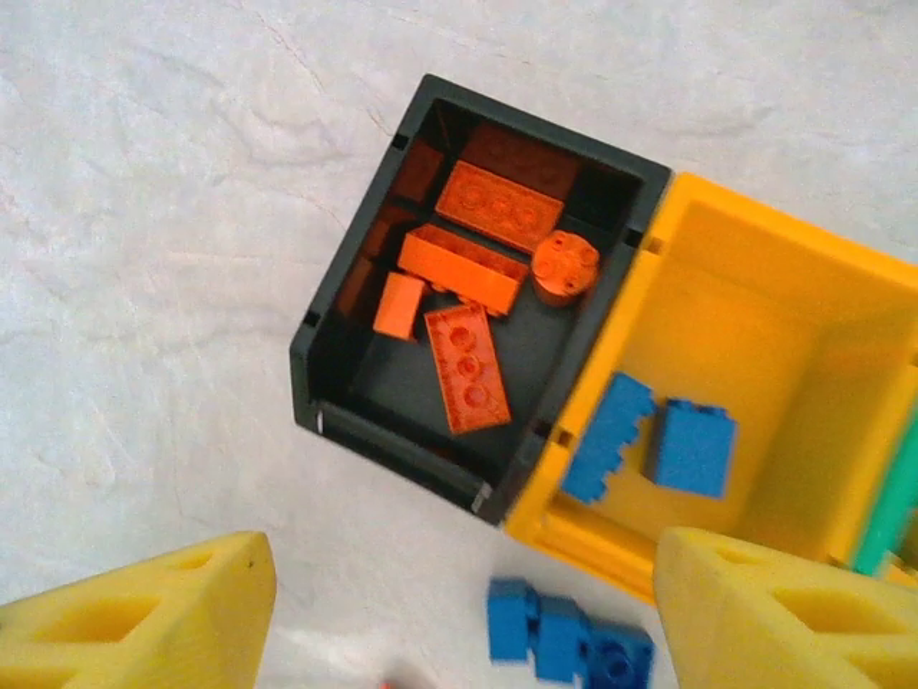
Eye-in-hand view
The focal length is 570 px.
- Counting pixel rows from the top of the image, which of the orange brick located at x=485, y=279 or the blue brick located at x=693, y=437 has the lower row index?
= the orange brick
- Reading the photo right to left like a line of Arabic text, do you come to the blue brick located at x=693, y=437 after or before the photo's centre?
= before
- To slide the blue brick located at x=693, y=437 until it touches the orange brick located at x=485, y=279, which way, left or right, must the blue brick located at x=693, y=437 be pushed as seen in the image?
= left
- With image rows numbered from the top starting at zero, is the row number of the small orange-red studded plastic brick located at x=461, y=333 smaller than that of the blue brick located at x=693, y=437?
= yes
